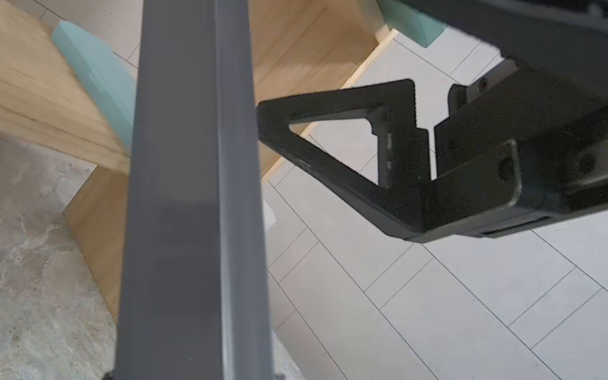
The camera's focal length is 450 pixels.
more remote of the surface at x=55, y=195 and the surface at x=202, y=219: the surface at x=55, y=195
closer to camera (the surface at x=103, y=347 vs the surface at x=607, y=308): the surface at x=103, y=347
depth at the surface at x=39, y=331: 39.1 cm
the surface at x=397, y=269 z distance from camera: 87.0 cm
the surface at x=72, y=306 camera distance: 44.6 cm
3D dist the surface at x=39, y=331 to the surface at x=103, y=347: 7.5 cm
